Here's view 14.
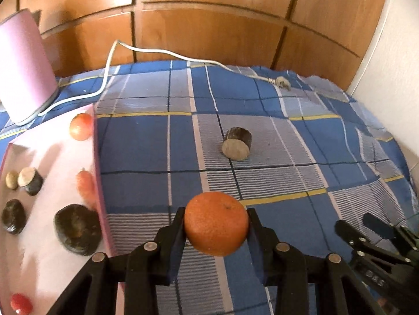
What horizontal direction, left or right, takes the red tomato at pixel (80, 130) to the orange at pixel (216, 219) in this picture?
right
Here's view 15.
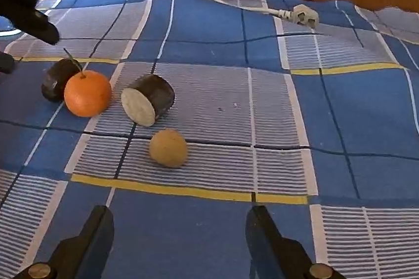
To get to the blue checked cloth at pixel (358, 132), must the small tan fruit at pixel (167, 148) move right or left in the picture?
right
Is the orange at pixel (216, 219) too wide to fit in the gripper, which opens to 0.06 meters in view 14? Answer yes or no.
no
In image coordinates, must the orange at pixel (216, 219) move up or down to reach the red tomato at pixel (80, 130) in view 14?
up
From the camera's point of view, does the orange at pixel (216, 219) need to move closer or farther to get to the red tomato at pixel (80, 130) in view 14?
farther
